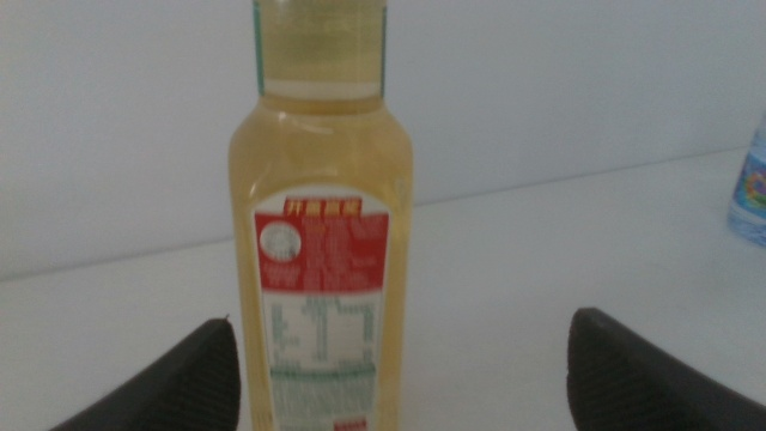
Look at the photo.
Side of the gripper the bottle at (323, 250) is on (as seen in the image): left
For the red-and-white printed label at (323, 304) to line up with the gripper, a person would need to move it in this view to the right.
